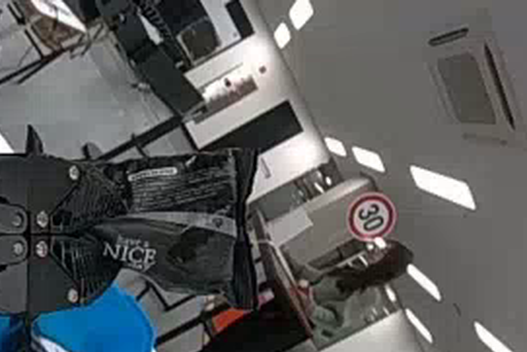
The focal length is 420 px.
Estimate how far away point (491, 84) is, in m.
2.825
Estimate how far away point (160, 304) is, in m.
3.200
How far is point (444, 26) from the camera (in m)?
3.015
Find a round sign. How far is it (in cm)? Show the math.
Position in the image: (372, 211)
Endpoints: (372, 193), (372, 240)
Size in pixels = 240 - 193 = 47 px
Actual size ≈ 42.3 cm
Depth = focal length · actual size / size in pixels = 420 · 42.3 / 47 = 378.0 cm
